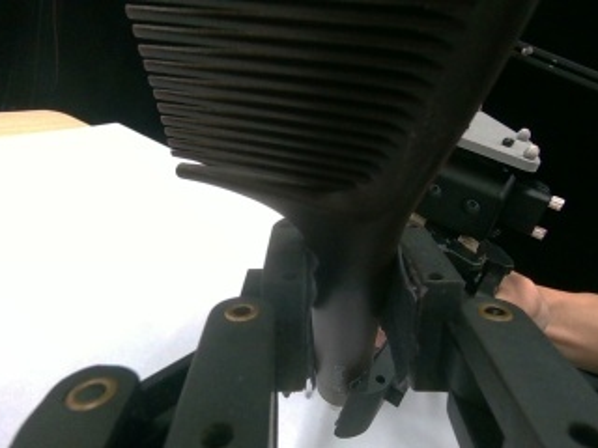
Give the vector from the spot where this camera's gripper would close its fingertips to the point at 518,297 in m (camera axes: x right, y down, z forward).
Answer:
(0.099, 0.030, 0.089)

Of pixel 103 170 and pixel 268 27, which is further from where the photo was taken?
pixel 103 170

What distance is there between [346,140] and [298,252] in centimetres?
2.8

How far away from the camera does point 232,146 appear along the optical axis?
0.079 metres

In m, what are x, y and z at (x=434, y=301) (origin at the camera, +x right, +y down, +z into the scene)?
(0.025, 0.014, 0.073)

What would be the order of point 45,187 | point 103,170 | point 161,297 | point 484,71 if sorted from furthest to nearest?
point 103,170 → point 45,187 → point 161,297 → point 484,71

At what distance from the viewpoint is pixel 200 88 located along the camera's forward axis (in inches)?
2.89

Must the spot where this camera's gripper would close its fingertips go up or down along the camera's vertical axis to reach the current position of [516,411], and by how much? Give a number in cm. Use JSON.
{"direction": "down", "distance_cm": 1.6}

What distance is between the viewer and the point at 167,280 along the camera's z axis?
1.020 feet

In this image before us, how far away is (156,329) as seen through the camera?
26.4 cm

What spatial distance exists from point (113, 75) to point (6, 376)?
1157 millimetres

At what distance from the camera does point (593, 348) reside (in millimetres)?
263

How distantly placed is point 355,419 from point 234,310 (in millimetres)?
73

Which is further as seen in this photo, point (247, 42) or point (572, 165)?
point (572, 165)

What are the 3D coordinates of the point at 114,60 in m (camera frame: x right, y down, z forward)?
(-0.520, -0.463, 1.153)

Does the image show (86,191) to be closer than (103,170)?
Yes

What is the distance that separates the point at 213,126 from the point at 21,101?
134.6cm

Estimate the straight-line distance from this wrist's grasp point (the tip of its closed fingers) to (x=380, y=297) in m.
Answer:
0.023

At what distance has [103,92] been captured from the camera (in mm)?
1188

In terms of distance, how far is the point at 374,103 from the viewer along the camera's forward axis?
65mm

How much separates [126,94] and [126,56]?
0.105 metres

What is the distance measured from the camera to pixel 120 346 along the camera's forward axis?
243mm

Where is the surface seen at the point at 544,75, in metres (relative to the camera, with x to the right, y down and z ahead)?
(0.547, -0.330, 0.885)

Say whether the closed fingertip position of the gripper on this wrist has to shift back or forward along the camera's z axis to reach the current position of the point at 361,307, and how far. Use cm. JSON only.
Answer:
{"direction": "back", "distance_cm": 1.8}

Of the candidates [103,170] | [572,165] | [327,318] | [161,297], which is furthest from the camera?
[572,165]

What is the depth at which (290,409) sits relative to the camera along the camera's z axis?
0.247m

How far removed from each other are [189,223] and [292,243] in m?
0.322
